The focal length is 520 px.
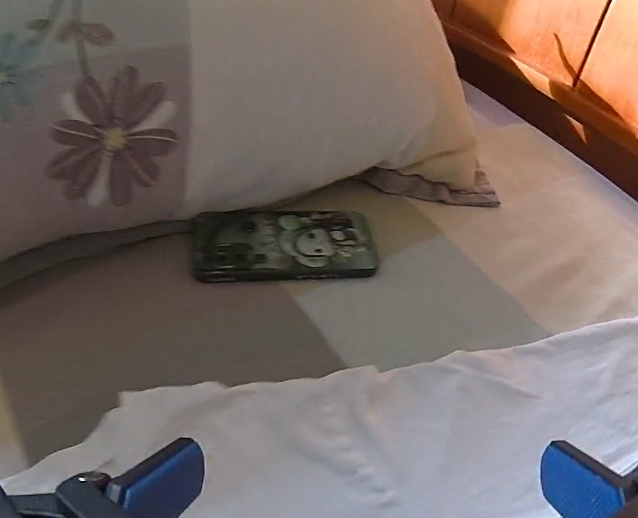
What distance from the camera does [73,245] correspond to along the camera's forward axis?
0.42m

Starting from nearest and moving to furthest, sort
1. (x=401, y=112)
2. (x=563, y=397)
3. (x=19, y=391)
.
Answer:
(x=19, y=391)
(x=563, y=397)
(x=401, y=112)

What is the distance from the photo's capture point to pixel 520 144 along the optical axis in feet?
2.19

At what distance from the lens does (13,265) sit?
39.7 cm

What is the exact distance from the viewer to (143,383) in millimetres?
354

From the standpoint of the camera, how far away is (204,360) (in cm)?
37.5

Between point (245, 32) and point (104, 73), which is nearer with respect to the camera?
point (104, 73)

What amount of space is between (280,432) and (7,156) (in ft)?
0.94

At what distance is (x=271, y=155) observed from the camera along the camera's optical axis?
0.45 metres

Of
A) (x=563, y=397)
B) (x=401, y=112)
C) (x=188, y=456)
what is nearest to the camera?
(x=188, y=456)

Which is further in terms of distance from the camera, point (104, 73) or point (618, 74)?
point (618, 74)

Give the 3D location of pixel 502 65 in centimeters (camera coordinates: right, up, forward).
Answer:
(28.3, 31.7, 75.2)

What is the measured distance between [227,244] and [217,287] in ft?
0.14

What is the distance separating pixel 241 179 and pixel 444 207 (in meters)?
0.22

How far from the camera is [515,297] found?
0.46m

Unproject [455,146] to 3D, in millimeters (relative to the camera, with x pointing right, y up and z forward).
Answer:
(143, 123, 534)

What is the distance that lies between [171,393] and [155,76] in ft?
0.79

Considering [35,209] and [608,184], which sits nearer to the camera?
[35,209]

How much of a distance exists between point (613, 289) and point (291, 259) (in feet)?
1.08

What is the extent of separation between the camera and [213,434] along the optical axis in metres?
0.33

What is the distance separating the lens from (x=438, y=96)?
50.4cm

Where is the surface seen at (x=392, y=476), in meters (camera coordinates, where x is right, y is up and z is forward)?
(0.046, -0.142, 0.316)

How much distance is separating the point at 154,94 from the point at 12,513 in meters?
0.36
